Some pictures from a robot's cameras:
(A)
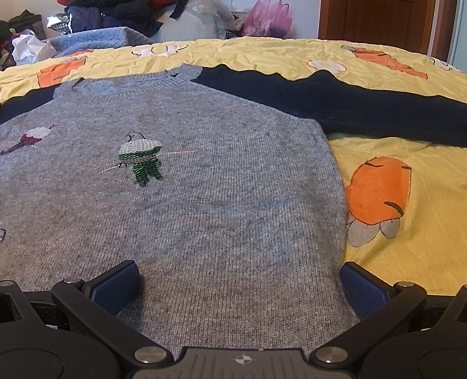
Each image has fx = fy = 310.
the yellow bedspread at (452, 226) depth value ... 15.8 centimeters
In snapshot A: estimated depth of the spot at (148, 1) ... 138.0 centimeters
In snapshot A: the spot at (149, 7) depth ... 138.5 centimeters
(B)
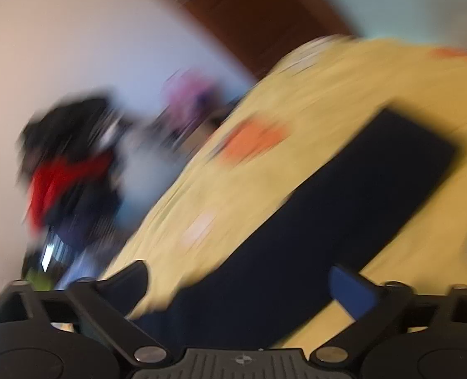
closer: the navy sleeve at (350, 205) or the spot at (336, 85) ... the navy sleeve at (350, 205)
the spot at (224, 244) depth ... 34.4 centimeters
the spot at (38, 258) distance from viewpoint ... 225.9 centimeters
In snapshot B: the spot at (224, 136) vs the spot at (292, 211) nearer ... the spot at (292, 211)
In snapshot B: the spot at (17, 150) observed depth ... 199.5 centimeters
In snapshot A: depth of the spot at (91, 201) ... 18.1 centimeters
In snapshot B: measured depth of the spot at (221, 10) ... 181.8 centimeters
